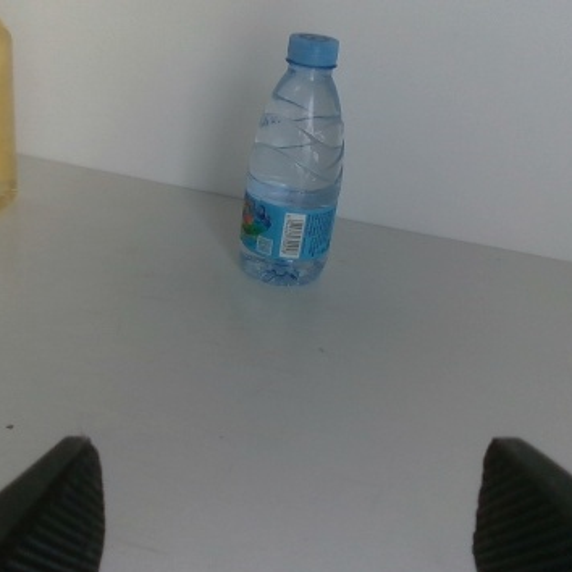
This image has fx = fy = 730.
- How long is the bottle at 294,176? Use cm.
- 16.7 centimeters
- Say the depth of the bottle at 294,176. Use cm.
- 48.4 centimeters
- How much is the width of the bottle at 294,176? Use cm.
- 6.1 centimeters
